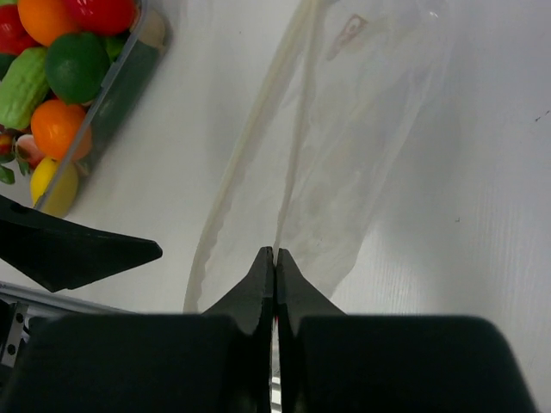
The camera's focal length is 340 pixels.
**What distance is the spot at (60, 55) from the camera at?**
Maybe 376 mm.

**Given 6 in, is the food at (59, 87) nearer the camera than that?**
nope

